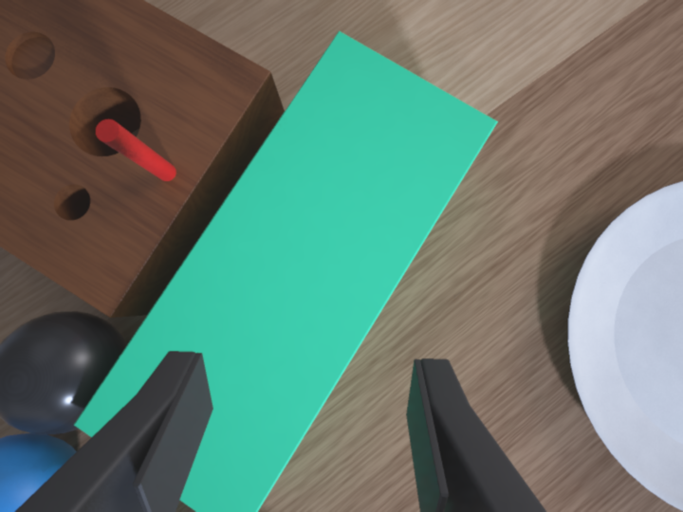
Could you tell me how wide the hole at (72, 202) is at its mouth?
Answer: 2 cm.
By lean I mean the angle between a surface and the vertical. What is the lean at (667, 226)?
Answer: 72 deg.
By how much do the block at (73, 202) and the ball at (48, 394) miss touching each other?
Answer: 1 cm.
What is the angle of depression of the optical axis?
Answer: 83 deg.
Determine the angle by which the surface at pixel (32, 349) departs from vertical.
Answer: 63 deg.
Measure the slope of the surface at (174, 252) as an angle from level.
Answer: 90 deg.
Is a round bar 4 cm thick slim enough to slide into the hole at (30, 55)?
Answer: No.
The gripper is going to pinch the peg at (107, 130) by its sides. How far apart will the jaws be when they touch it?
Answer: 1 cm.
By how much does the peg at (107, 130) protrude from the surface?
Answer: 5 cm.
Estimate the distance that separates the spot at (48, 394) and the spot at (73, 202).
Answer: 11 cm.
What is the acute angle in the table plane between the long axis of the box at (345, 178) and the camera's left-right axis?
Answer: 58 deg.
